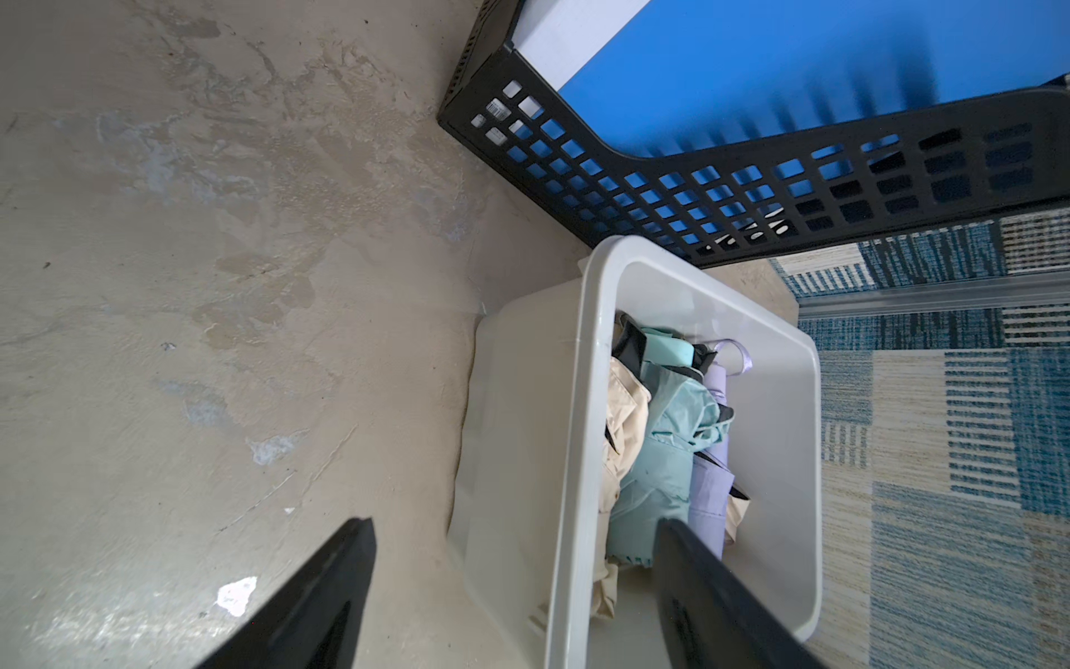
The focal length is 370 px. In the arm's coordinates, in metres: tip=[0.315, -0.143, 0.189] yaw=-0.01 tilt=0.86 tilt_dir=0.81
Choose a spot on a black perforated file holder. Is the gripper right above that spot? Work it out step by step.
Black perforated file holder: pixel (938, 165)
Spot straight below the gripper: (343, 441)
Offset right in the picture ≈ 0.243 m
Offset up in the picture ≈ 0.145 m
Picture right, in the arm's axes = (cos(yaw), sin(yaw)) = (cos(-0.01), sin(-0.01)) = (1.000, -0.010)
Picture up, in the arm's axes = (-sin(yaw), cos(yaw)) = (0.010, 1.000)
Move = offset right · picture right + offset up · picture up = 0.243 · (1.000, -0.010) + 0.145 · (0.010, 1.000) = (0.244, 0.143) m
Goal = tip + move = (0.315, -0.143) + (0.244, 0.143) = (0.559, 0.000) m
Length of the move = √(0.244² + 0.143²) = 0.283 m
Lined up (within 0.02 m)? 0.283 ≥ 0.02, so no
